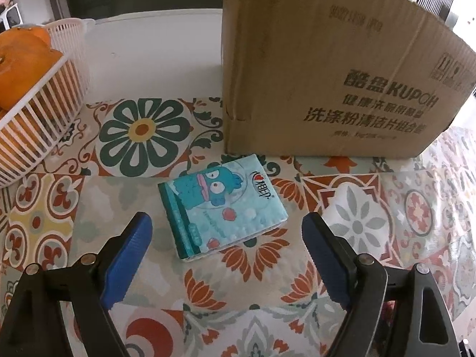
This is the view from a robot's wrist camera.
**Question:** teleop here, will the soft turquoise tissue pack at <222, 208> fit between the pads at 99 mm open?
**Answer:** yes

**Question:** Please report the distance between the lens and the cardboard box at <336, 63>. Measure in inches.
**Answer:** 4 in

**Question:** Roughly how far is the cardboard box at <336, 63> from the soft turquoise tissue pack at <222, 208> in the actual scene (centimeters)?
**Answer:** 11 cm

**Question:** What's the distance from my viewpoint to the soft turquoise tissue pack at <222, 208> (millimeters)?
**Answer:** 131 mm

